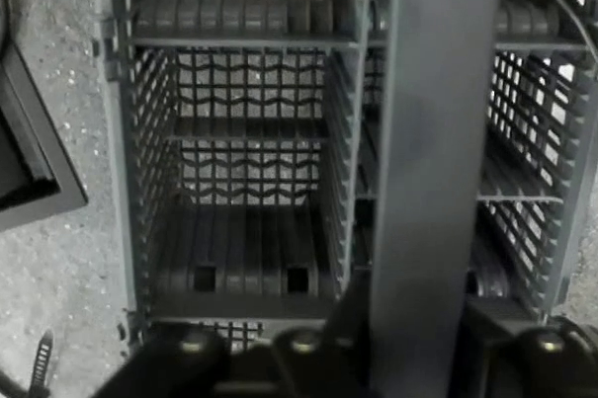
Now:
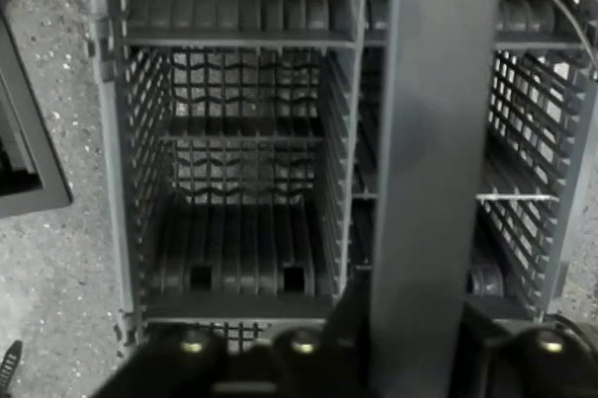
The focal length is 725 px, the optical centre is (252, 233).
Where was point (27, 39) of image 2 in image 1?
[36, 61]
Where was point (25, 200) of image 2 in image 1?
[47, 205]
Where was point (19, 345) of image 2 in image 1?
[48, 340]
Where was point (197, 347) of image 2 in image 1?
on the gripper
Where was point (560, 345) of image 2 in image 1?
on the gripper
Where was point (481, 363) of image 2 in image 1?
on the gripper
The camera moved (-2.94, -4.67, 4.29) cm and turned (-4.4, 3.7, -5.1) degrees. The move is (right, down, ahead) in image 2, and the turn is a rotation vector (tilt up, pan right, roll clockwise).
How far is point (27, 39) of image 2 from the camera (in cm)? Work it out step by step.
Match in image 1: (36, 61)
Lens distortion: small
With the camera's turn undone = (36, 61) rotated by (4.4, -3.7, 5.1) degrees = (-2, -25)
Parallax in y = -25 − 39 = -64 px
Pixels from centre = -25 − 233 = -258 px
Depth = (focal length × move down − pixels from centre × move ahead) / parallax = (725 × (-4.67) − (-258) × 4.29) / (-64) = (-3385.75 − (-1106.82)) / (-64) = -2278.93 / (-64) = 35.6 cm
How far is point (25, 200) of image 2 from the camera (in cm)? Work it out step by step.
Match in image 1: (47, 205)
Lens distortion: small
With the camera's turn undone = (47, 205) rotated by (4.4, -3.7, 5.1) degrees = (0, 127)
Parallax in y = 127 − 200 = -73 px
Pixels from centre = 127 − 233 = -106 px
Depth = (focal length × move down − pixels from centre × move ahead) / parallax = (725 × (-4.67) − (-106) × 4.29) / (-73) = (-3385.75 − (-454.74)) / (-73) = -2931.01 / (-73) = 40.2 cm
